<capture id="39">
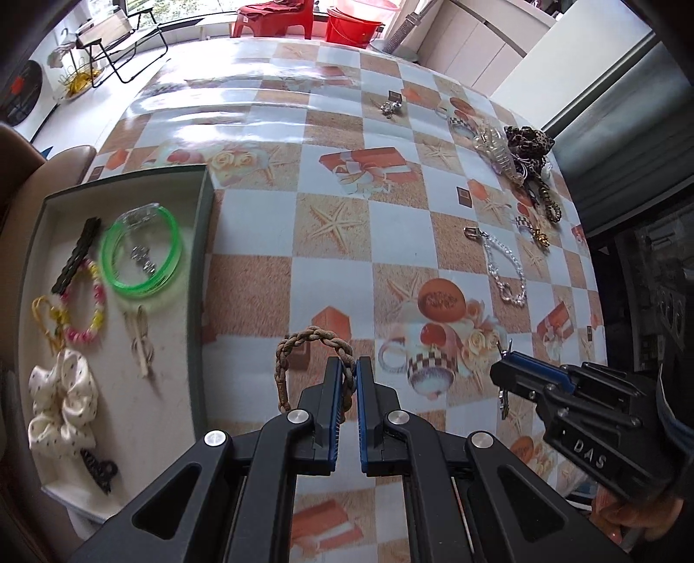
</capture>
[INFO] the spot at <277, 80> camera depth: 25.5 centimeters
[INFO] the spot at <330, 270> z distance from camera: 21.5 centimeters
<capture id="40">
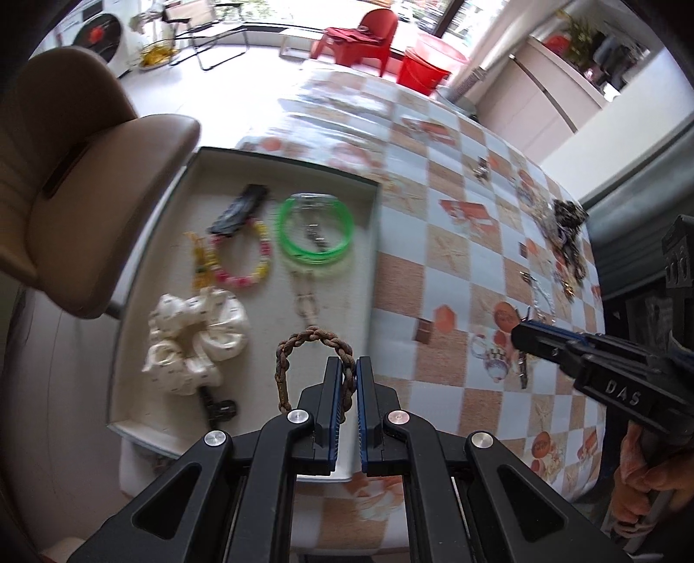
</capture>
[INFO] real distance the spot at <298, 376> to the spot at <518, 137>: 151.1 centimeters
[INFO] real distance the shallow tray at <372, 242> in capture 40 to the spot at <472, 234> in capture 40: 17.3 centimeters
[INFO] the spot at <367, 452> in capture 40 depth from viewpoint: 6.9 centimeters
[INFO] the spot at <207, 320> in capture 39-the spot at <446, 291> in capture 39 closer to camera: the spot at <207, 320> in capture 39
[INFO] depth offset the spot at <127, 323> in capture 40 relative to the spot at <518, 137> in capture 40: -83.9 centimeters
